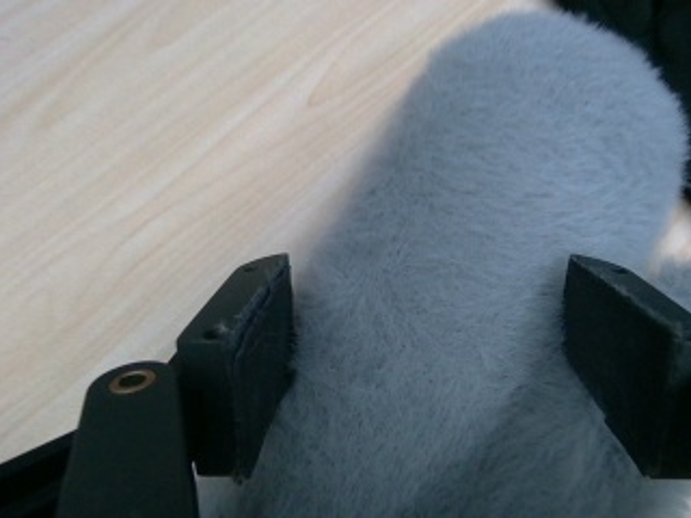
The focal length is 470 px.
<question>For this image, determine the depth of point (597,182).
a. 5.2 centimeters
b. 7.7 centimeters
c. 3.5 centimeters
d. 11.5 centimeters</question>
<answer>d</answer>
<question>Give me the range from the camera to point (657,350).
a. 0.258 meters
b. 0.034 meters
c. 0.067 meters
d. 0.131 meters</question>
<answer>c</answer>
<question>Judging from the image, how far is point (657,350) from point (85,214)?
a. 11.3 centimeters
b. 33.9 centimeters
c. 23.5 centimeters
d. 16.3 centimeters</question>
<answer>d</answer>
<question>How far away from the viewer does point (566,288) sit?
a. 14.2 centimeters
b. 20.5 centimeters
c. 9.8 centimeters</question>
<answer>c</answer>
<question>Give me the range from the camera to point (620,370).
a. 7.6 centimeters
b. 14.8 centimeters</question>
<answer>a</answer>
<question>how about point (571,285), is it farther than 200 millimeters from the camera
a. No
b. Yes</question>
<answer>a</answer>
